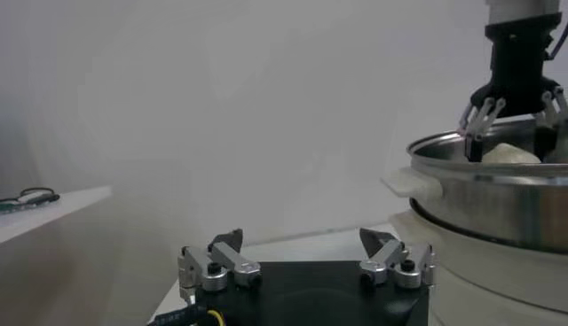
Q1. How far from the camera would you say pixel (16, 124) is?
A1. Around 665 mm.

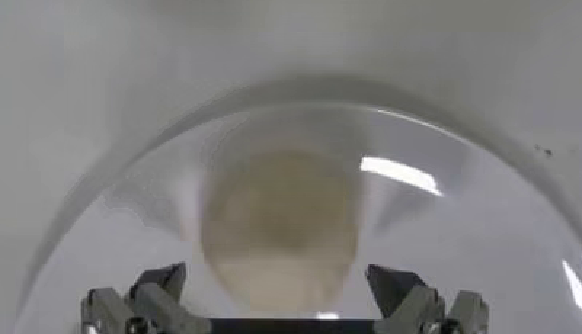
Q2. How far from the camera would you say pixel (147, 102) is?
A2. Around 263 mm.

